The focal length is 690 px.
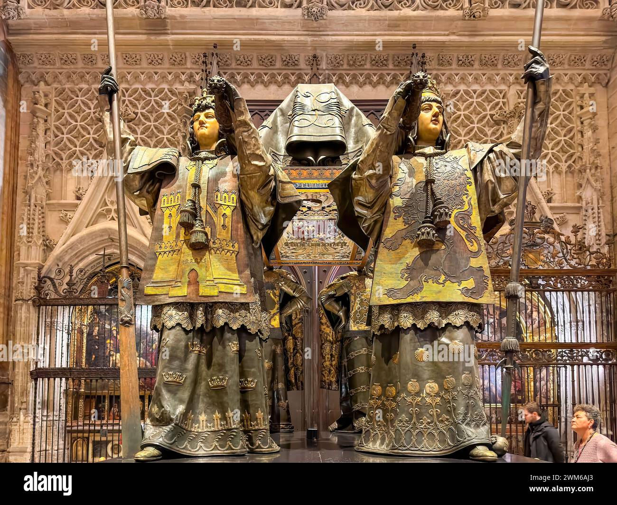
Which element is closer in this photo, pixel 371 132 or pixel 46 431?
pixel 371 132

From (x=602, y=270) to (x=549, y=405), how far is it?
1.91 metres

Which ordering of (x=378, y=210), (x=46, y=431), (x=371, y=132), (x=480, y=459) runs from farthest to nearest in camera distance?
(x=46, y=431) → (x=371, y=132) → (x=378, y=210) → (x=480, y=459)

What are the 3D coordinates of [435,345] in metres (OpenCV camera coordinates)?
(0.80, 0.58, 4.32)

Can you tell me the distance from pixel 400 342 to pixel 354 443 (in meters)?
1.31

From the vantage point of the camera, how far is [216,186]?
458 cm

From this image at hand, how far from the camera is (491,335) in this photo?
990 cm

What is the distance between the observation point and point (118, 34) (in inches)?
415

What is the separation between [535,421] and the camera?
659 cm

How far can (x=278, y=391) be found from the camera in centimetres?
599

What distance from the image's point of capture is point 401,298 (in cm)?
441

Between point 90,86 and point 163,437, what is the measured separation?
8039mm

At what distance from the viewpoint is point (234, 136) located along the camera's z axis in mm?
4656

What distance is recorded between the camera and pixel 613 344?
352 inches

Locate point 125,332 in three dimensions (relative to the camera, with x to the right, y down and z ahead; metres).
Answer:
(-1.22, 0.54, 4.57)

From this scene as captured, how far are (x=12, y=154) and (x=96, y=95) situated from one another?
157 cm

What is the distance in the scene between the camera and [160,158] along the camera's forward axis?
15.4ft

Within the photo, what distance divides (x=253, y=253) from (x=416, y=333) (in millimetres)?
1212

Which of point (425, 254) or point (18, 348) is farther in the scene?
point (18, 348)

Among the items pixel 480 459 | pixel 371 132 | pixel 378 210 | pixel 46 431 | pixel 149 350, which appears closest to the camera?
pixel 480 459

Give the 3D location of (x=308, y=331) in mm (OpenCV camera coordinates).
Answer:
(-2, 749, 6477)

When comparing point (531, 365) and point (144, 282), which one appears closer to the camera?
point (144, 282)

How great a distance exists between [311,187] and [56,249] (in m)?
6.05
